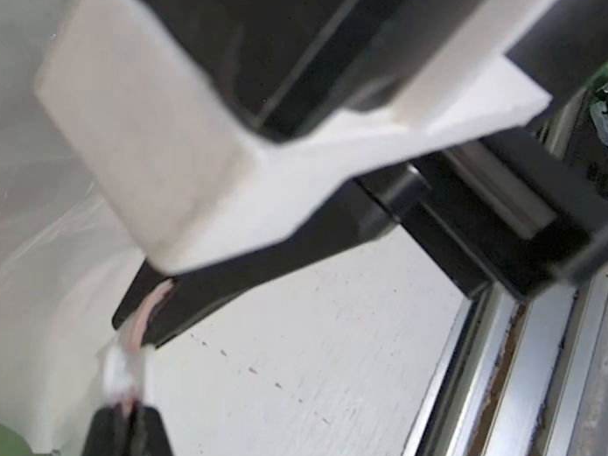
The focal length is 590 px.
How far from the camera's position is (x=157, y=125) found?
60mm

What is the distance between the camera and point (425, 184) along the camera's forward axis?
0.450ft

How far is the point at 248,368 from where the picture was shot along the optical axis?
37.0 cm

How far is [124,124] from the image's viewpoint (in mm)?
63

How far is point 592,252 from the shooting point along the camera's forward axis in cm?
12.6

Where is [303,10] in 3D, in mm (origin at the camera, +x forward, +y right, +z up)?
(51, 0, 18)

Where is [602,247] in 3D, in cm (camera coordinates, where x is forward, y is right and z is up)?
(12.5, 4.9, -0.1)

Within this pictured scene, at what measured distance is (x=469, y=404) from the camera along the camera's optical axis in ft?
1.358

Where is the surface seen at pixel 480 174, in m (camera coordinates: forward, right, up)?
(0.131, 0.033, 0.011)

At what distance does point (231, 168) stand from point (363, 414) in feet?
1.136

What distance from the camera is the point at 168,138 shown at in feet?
0.198

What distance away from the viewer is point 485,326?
43.2cm

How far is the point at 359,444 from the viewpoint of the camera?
0.382 meters
